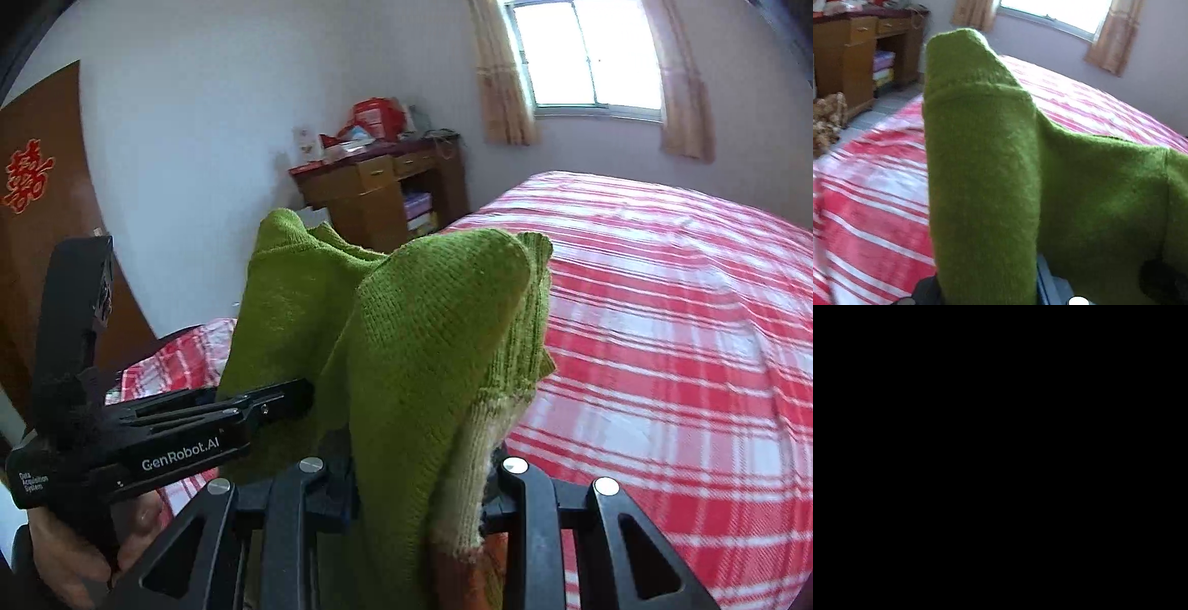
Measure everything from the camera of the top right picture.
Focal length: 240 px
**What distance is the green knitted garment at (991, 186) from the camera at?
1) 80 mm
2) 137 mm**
1

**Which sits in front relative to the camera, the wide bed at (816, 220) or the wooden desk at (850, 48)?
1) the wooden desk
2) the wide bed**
2

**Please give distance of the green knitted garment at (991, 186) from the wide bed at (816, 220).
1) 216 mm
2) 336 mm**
1

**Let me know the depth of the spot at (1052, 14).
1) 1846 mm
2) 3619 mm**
1

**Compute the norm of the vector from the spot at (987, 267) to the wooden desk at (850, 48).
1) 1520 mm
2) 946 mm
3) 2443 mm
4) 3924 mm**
1

